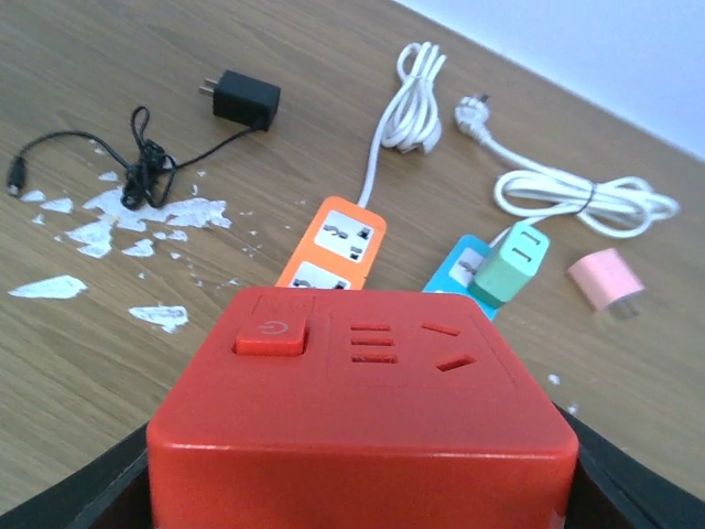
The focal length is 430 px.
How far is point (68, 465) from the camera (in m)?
0.207
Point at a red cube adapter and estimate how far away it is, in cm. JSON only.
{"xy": [326, 408], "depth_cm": 6.1}
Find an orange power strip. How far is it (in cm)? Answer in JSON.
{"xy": [334, 256], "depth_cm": 27.9}
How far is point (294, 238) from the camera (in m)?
0.317
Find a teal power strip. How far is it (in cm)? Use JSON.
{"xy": [454, 276], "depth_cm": 29.7}
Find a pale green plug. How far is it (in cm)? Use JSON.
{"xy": [512, 263], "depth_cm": 25.6}
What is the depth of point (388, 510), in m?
0.056
